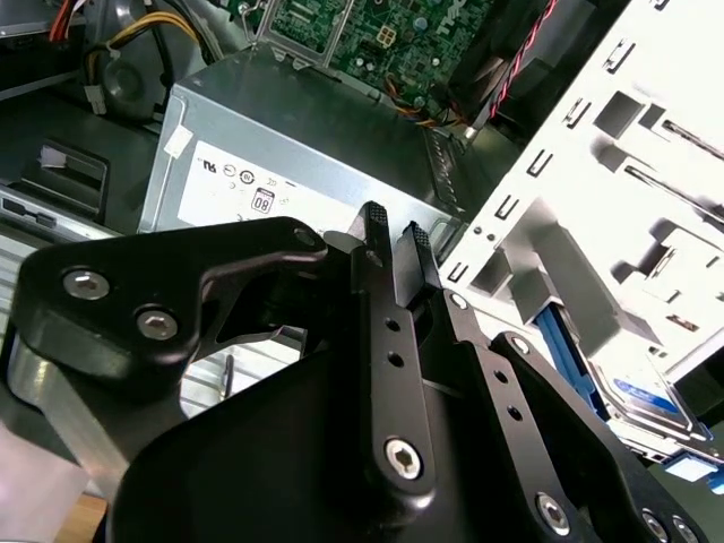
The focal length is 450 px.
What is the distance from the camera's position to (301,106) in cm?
23.2

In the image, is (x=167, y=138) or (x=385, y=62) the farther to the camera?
(x=385, y=62)

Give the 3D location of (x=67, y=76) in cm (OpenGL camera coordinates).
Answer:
(-20.2, 13.3, -30.4)

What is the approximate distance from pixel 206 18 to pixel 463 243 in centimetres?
23.9

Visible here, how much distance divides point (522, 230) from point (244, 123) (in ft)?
0.88

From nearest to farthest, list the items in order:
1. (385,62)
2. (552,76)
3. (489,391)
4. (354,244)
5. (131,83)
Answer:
1. (489,391)
2. (354,244)
3. (552,76)
4. (385,62)
5. (131,83)

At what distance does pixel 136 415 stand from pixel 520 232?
36.5 centimetres

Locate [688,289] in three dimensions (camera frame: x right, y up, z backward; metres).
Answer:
(0.299, -0.018, -0.403)

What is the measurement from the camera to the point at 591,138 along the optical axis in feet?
1.11

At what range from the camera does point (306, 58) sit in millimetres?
288

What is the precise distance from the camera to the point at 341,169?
200mm

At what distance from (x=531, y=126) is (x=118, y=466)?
0.18 meters

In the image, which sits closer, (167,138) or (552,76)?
(552,76)

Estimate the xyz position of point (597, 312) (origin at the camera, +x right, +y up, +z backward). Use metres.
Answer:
(0.153, -0.028, -0.286)

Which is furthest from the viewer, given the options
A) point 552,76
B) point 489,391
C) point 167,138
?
point 167,138

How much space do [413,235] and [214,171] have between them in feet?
0.33

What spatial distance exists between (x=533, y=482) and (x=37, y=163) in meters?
0.24

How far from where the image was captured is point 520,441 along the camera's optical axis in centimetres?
7.8

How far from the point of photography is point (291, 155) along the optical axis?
0.649 ft

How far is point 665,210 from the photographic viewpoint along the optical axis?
36.5cm

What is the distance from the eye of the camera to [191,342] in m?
0.07

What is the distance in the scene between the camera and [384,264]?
120 millimetres

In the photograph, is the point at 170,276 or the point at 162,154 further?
the point at 162,154
